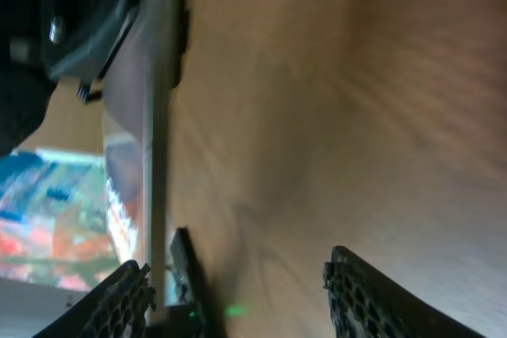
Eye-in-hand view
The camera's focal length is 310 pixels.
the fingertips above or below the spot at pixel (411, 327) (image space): above
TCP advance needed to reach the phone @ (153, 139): 2.2 cm
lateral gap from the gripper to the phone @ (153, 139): 2.3 cm to the left
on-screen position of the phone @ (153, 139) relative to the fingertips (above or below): above
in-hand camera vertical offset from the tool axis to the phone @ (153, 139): 3.7 cm up
